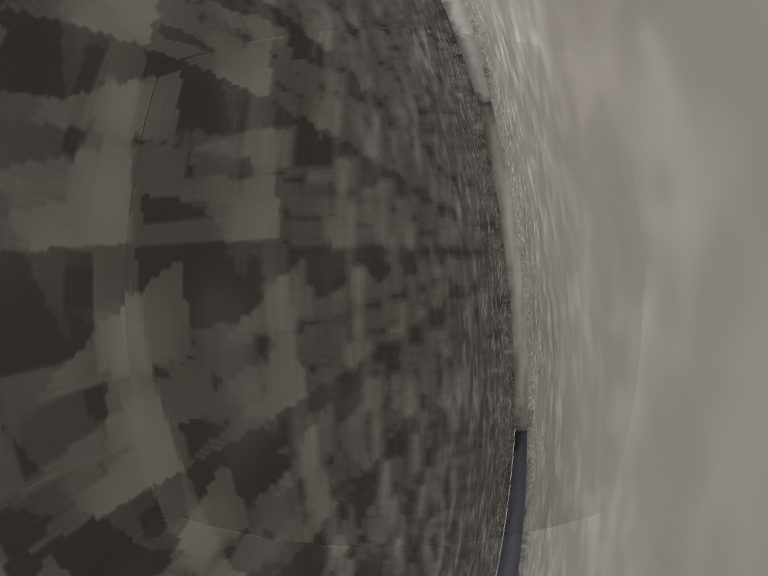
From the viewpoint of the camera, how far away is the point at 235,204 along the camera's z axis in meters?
0.075

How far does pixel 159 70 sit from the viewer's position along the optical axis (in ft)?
0.166

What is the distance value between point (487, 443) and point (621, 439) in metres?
0.489

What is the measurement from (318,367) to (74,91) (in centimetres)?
9.9

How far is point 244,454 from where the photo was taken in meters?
0.068

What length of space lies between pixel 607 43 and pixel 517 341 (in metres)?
2.466

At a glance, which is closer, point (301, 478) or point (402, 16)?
point (301, 478)

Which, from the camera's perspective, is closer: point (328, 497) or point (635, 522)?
point (635, 522)

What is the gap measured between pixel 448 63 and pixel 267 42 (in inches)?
28.37

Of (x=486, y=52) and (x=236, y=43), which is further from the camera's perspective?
(x=486, y=52)

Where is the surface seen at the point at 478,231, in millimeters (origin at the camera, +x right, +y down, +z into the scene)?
(178, -107, 599)

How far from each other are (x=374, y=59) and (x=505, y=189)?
2.282 m

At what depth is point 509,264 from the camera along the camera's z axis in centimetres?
225.9

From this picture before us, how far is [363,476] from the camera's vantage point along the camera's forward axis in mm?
119

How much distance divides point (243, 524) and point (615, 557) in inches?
4.71

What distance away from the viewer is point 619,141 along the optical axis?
2.84 inches

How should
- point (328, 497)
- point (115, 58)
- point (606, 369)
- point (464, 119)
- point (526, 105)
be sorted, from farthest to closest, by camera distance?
point (464, 119)
point (526, 105)
point (606, 369)
point (328, 497)
point (115, 58)

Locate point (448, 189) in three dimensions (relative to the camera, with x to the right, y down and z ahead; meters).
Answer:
(0.072, -0.109, 0.351)

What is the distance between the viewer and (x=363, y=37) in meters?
0.165

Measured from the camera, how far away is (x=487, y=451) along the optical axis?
0.515m

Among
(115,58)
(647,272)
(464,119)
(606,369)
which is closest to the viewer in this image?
(115,58)

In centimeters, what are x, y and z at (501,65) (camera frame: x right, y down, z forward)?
(17.8, -33.8, 40.0)

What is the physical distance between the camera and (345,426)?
0.112 meters
